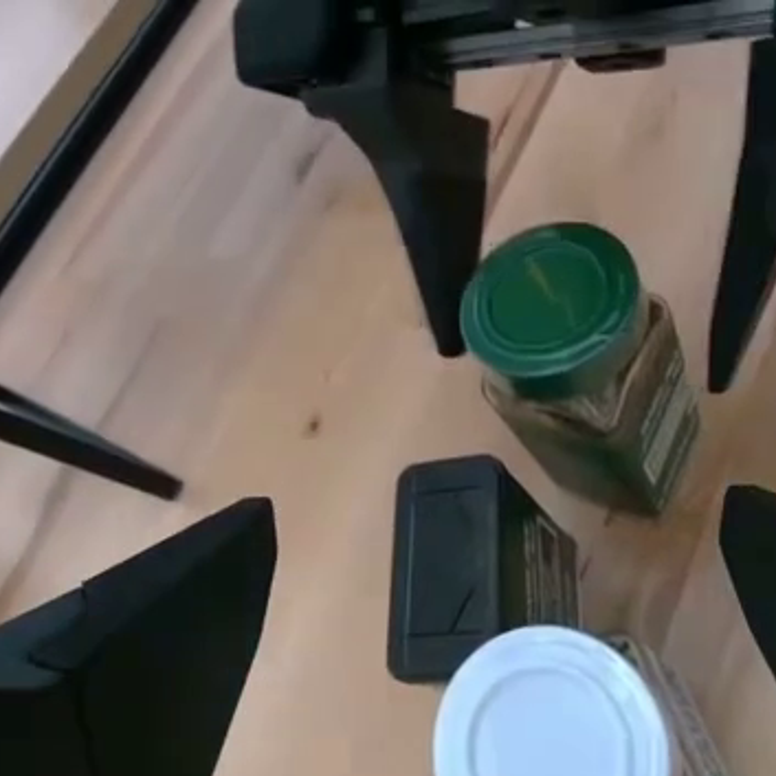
To crop the green-lidded jar out of the photo while keeping the white lid, which edge should you trim from: bottom or top?
Answer: top
If a printer prints this photo starting from its bottom edge, which of the green-lidded jar or the white lid gets printed first?
Answer: the white lid
Suppose the picture is shown in a mirror. Does the white lid then appear on the right?
Answer: no
With col = int(2 * x / width), which index would the white lid get, column 0 or column 1?
Answer: column 1
If you were moving the green-lidded jar instead, would you move it right or left, as the camera sees it, to put it dead centre?
Answer: left
